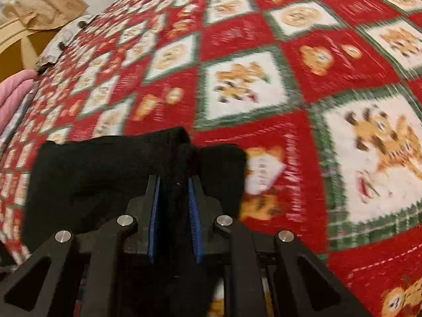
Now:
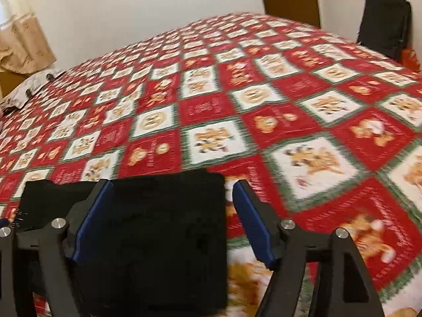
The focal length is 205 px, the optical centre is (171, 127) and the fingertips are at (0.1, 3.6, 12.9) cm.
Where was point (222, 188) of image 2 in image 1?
[244, 169]
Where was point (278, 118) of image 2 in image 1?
[335, 51]
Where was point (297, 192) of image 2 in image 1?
[353, 208]
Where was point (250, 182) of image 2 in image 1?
[284, 164]
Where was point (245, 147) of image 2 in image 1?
[283, 96]
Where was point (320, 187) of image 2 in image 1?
[390, 203]
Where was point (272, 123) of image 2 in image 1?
[326, 59]
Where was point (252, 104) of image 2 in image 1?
[297, 28]
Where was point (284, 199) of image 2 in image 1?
[331, 217]
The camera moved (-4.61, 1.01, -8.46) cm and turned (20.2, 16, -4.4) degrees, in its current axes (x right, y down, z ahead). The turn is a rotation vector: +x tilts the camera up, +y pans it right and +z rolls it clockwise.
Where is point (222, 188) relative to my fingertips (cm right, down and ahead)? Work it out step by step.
In image 1: (244, 169)
Lens distortion: small
Without the rotation = (244, 169) rotated by (-20.2, -16, 4.4) degrees = (183, 253)
Parallax in y = 253 − 188 = 65 px
Pixels from centre = 253 − 127 = 126 px
Depth = (focal length × move down − pixels from centre × move ahead) ÷ parallax = (205 × 1.01 − 126 × (-8.46)) ÷ 65 = (207.05 − (-1065.96)) ÷ 65 = 1273.01 ÷ 65 = 19.6 cm
Right of the camera ≈ 5.2 cm
Down from the camera ≈ 6.2 cm
Offset = (right, down, depth) − fingertips = (5.2, 6.2, 19.6) − (0.1, 3.6, 12.9) = (5.1, 2.6, 6.7) cm
Between the fingers? no
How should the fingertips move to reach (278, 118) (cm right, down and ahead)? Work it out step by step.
In image 1: (335, 51)
Lens distortion: too large to triangulate
Depth ≈ 26.2 cm
Right of the camera ≈ 15.1 cm
Down from the camera ≈ -1.3 cm
Offset = (right, down, depth) − fingertips = (15.1, -1.3, 26.2) − (0.1, 3.6, 12.9) = (15.0, -4.9, 13.3) cm
Between the fingers? no
